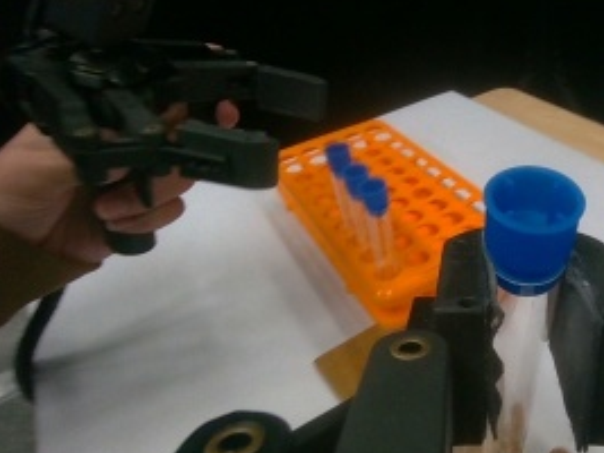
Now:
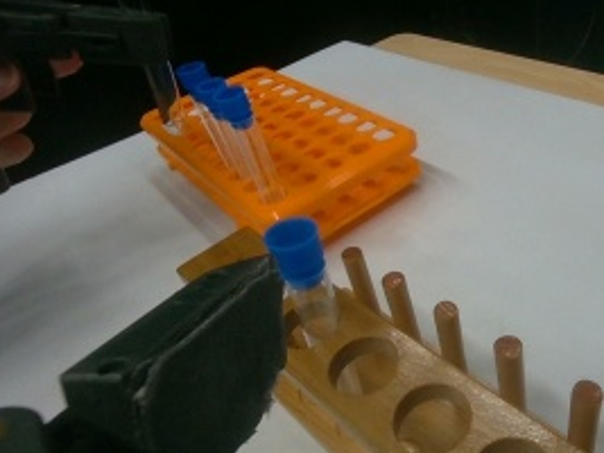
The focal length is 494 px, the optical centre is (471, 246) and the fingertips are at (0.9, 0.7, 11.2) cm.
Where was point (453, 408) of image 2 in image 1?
out of view
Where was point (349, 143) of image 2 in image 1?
[462, 223]
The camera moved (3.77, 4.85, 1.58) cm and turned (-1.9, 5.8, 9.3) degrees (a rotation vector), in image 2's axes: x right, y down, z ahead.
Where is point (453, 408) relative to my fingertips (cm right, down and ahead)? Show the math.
Same point in image 1: out of view, so can't triangulate
Estimated depth ≈ 15.9 cm
Right of the camera = (x − centre x) × depth / focal length = (453 − 471) × 15.9 / 494 = -0.6 cm
Down from the camera = (y − centre y) × depth / focal length = (408 − 246) × 15.9 / 494 = 5.2 cm
From the fingertips = (right, down, depth) − fingertips = (-0.6, 5.2, 15.9) − (0.9, 0.7, 11.2) = (-1.5, 4.5, 4.7) cm
Between the fingers? no
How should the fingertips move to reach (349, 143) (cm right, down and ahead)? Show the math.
Same point in image 1: (462, 223)
Lens distortion: small
With the camera's turn undone = (462, 223) rotated by (1.9, -5.8, -9.3) degrees = (407, 212)
Disparity in y = 212 − 143 = 69 px
Pixels from centre = 212 − 246 = -34 px
Depth = (focal length × move down − pixels from centre × move ahead) / disparity = (494 × 4.85 − (-34) × 1.58) / 69 = (2395.9 − (-53.72)) / 69 = 2449.62 / 69 = 35.5 cm
Right of the camera = (x − centre x) × depth / focal length = (349 − 471) × 35.5 / 494 = -8.8 cm
Down from the camera = (y − centre y) × depth / focal length = (143 − 246) × 35.5 / 494 = -7.4 cm
From the fingertips = (right, down, depth) − fingertips = (-8.8, -7.4, 35.5) − (0.9, 0.7, 11.2) = (-9.7, -8.1, 24.3) cm
Between the fingers? no
